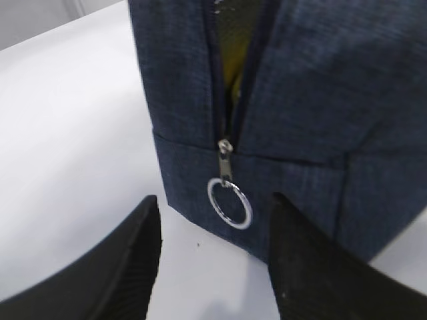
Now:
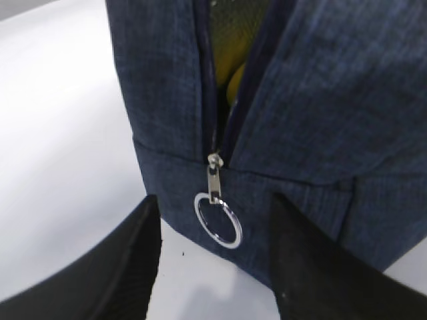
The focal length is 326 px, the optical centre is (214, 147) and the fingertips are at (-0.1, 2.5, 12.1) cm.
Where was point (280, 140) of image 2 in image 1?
[278, 120]
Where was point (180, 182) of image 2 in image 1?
[195, 169]
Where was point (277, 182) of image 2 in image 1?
[280, 163]
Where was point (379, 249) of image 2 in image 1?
[375, 226]
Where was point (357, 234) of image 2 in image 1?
[353, 210]
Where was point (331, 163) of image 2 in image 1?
[322, 138]
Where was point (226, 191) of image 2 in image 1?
[235, 175]
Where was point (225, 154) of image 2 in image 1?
[233, 138]
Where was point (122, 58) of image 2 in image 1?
[144, 58]
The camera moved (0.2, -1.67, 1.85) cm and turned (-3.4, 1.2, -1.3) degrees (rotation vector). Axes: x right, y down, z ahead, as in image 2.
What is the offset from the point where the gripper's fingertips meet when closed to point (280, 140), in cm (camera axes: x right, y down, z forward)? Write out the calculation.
Match in image 1: (278, 120)
Lens distortion: small
With the camera's turn undone = (278, 120) rotated by (3.4, -1.2, 1.3) degrees = (272, 102)
Parallax in y = 102 - 140 = -38 px
Pixels from centre = 102 - 147 = -45 px
Depth = (focal length * move down - pixels from centre * move ahead) / parallax = (326 * (-1.67) - (-45) * 1.85) / (-38) = (-544.42 - (-83.25)) / (-38) = -461.17 / (-38) = 12.1 cm
Right of the camera = (x - centre x) * depth / focal length = (280 - 214) * 12.1 / 326 = 2.4 cm
Down from the camera = (y - centre y) * depth / focal length = (140 - 147) * 12.1 / 326 = -0.3 cm
Offset = (right, down, depth) - fingertips = (2.4, -0.3, 12.1) - (-0.1, 2.5, 12.1) = (2.5, -2.8, 0.0) cm
Would the fingertips close on that exact spot? no
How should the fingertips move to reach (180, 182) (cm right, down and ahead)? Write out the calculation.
Match in image 1: (195, 169)
Lens distortion: small
With the camera's turn undone = (195, 169) rotated by (3.4, -1.2, 1.3) degrees = (188, 149)
Parallax in y = 149 - 182 = -33 px
Pixels from centre = 149 - 147 = 2 px
Depth = (focal length * move down - pixels from centre * move ahead) / parallax = (326 * (-1.67) - 2 * 1.85) / (-33) = (-544.42 - 3.7) / (-33) = -548.12 / (-33) = 16.6 cm
Right of the camera = (x - centre x) * depth / focal length = (180 - 214) * 16.6 / 326 = -1.7 cm
Down from the camera = (y - centre y) * depth / focal length = (182 - 147) * 16.6 / 326 = 1.8 cm
Offset = (right, down, depth) - fingertips = (-1.7, 1.8, 16.6) - (-0.1, 2.5, 12.1) = (-1.6, -0.7, 4.5) cm
Would the fingertips close on that exact spot? no
